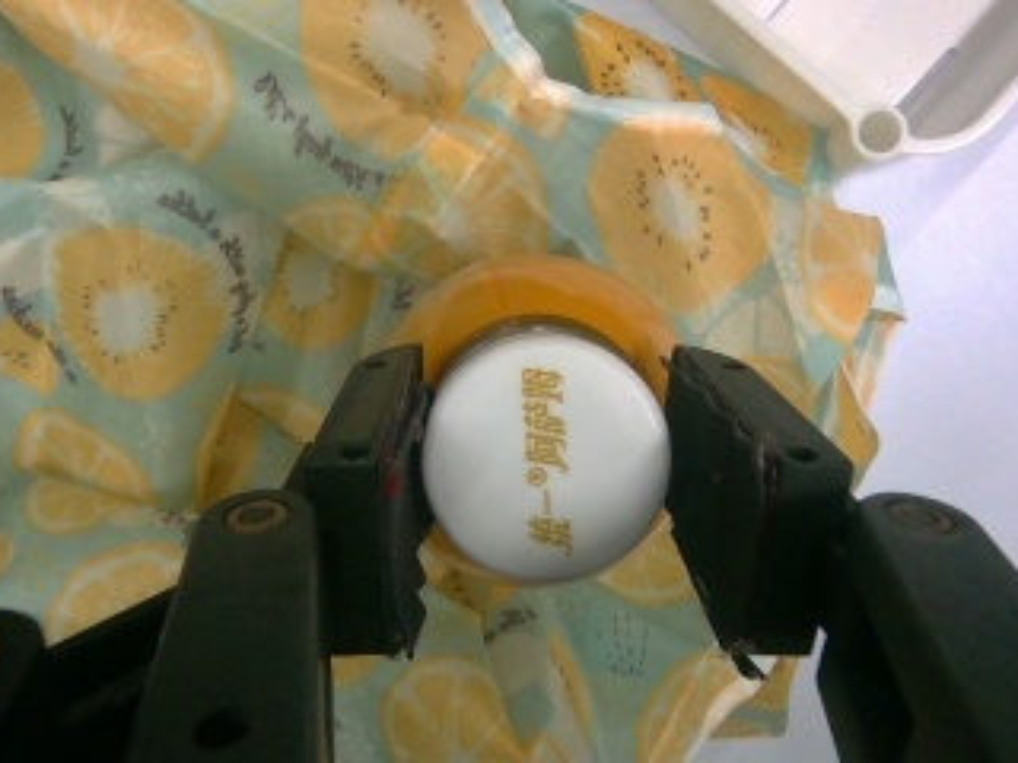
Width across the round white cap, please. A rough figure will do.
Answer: 3 centimeters
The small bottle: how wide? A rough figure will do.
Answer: 3 centimeters
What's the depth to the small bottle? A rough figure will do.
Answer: 9 centimeters
